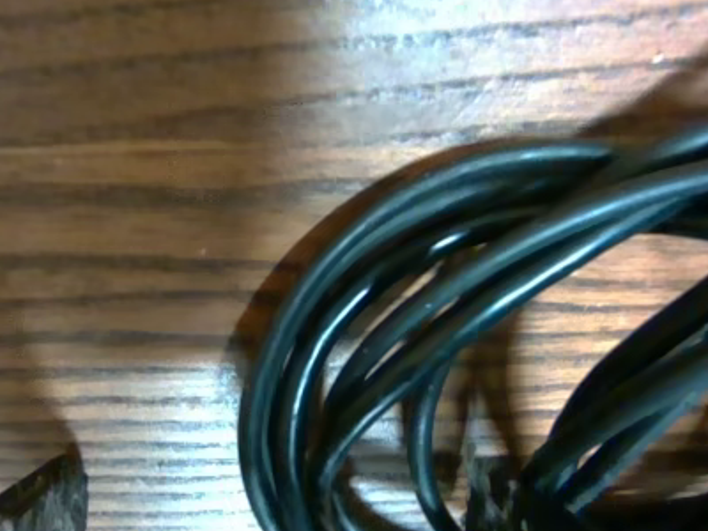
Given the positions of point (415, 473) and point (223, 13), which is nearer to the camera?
point (223, 13)

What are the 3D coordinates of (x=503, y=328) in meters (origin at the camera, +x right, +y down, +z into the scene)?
(0.023, 0.010, 0.095)

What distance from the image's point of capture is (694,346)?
3.11 inches

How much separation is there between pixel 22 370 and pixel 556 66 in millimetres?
87

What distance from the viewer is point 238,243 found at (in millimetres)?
80

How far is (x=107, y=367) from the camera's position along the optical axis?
8.3cm

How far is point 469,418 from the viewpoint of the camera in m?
0.102

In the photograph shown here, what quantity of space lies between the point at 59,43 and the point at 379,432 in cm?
7.6

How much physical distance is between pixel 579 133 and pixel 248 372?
0.193ft

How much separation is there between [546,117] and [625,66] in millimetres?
12

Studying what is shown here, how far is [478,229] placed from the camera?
0.084 meters

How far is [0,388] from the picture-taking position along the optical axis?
0.081 m

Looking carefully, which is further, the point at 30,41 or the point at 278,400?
the point at 278,400

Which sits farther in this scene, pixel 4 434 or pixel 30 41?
pixel 4 434

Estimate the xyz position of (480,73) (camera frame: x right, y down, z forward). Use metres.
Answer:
(0.016, -0.025, 0.077)

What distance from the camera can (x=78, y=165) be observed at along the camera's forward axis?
0.232 ft

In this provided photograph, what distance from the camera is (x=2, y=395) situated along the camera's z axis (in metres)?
0.081

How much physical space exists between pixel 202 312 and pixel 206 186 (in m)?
0.019

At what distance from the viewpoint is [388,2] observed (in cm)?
7.1

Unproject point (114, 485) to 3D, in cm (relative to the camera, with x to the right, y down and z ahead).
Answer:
(-4.1, 3.8, 9.2)

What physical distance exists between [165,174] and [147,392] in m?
0.035
